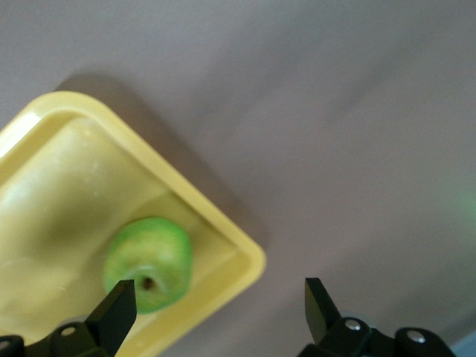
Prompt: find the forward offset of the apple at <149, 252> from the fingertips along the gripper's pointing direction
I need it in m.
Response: 0.077 metres

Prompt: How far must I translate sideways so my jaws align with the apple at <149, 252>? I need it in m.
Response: left: 0.064 metres

